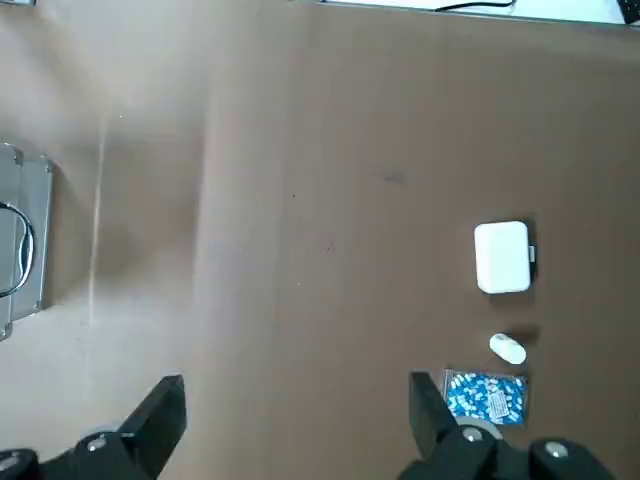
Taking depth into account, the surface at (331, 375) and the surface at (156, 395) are 537 millimeters apart.
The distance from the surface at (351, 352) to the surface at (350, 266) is 140 millimeters.
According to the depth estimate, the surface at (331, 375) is 628 millimeters from the camera.
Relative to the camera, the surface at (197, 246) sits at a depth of 617 millimeters.
